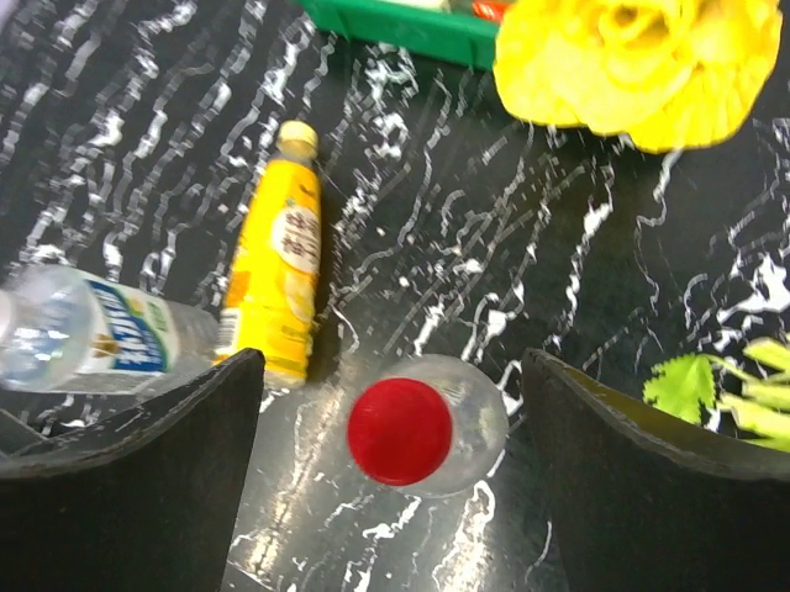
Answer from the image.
- the red cap grip opening: 0.031 metres.
- camera depth of the red cap: 0.140 metres.
- depth order the bottle at (x=78, y=332) vs the green tray - farther: The green tray.
